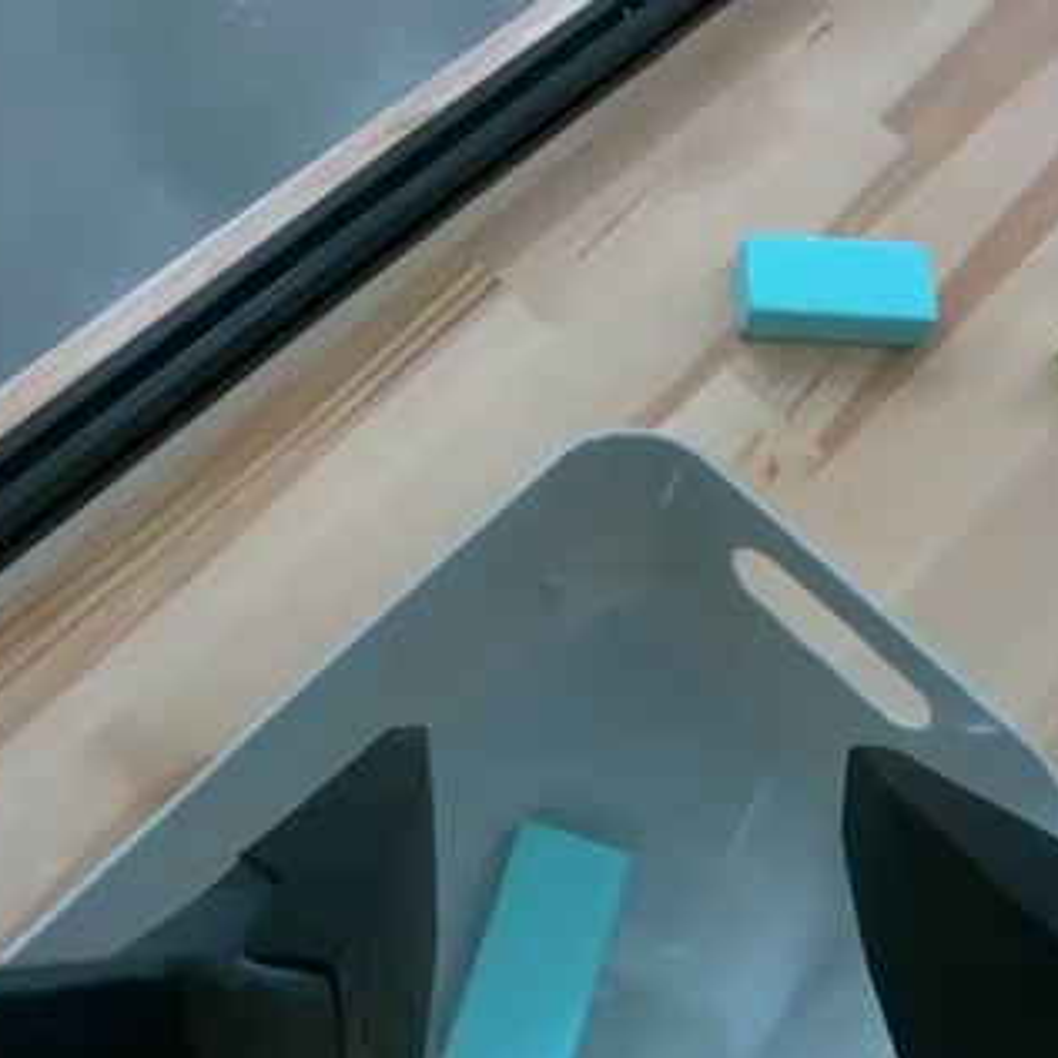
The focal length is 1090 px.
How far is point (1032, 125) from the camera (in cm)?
38.9
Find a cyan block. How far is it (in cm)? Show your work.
Location: (537, 959)
Opposite edges: (481, 943), (596, 981)
Apparent span = √((596 − 481)² + (981 − 943)²) = 121 px
True span ≈ 2.9 cm
Depth = focal length × true span / apparent span = 1090 × 2.9 / 121 = 26.1 cm
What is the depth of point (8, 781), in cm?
27.4
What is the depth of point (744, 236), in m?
0.339
